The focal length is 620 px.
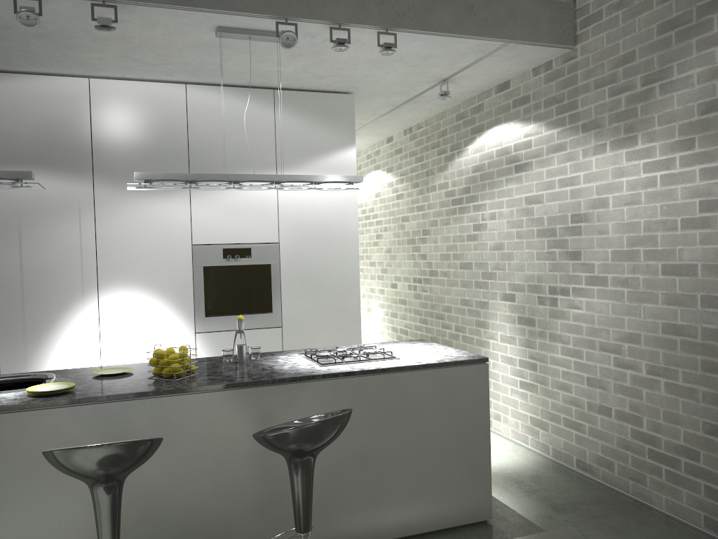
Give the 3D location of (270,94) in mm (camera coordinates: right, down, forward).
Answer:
(-728, -1436, 5104)

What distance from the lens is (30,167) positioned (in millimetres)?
4515

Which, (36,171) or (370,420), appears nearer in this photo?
(370,420)

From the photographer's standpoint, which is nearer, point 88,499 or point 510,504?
point 88,499

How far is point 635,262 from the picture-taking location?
12.7 feet

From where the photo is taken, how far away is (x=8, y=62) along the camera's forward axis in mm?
4291

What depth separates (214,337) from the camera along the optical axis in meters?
4.98

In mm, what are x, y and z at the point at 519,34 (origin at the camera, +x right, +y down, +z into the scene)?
(1077, -1570, 4163)

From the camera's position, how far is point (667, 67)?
3591mm

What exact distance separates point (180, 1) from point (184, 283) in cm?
220

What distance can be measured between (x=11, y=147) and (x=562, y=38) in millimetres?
3968

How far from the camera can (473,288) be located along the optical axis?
5.74m

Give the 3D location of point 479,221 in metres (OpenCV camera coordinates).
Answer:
(1.09, -0.43, 5.59)

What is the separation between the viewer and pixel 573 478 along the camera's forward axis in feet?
14.2

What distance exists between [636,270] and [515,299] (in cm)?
133

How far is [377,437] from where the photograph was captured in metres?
3.42

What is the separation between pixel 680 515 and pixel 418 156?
14.0ft

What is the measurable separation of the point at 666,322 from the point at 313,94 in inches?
127

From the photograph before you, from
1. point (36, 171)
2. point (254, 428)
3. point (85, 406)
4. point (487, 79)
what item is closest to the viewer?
point (85, 406)

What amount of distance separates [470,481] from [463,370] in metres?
0.65

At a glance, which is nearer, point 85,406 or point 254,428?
point 85,406

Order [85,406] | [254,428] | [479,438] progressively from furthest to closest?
1. [479,438]
2. [254,428]
3. [85,406]

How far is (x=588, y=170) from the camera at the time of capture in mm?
4244
